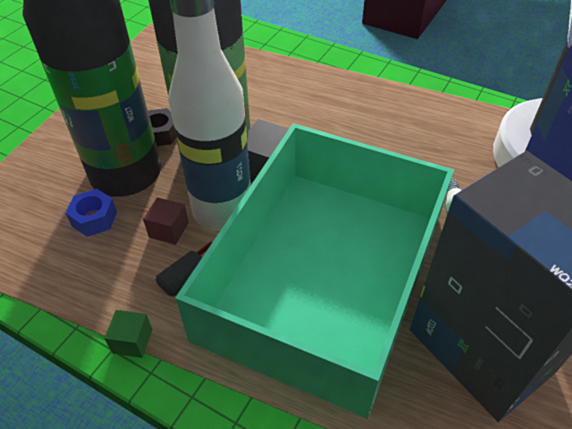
Of the spot at pixel (182, 267) and the spot at pixel (422, 106), which has the smaller depth?
spot at pixel (182, 267)
What margin of depth does the spot at pixel (565, 105) have over the box seen at (523, 279)? Use millimeters. Leave out the unit.
103
Identify the one closer to the camera: the spot at pixel (417, 310) or the nut seen at (88, 206).
spot at pixel (417, 310)
Quick check: how far is the box seen at (523, 279) from the nut seen at (88, 206)? Use millimeters. Leave out the unit.
402
What's the as-the-crow-flies distance from the cube seen at (129, 333) to the spot at pixel (190, 20)? Use millimeters. Leave out the unit.
239
Estimate the distance from the camera to the cube seen at (129, 333). Use millimeters. Leave out the unit.
432
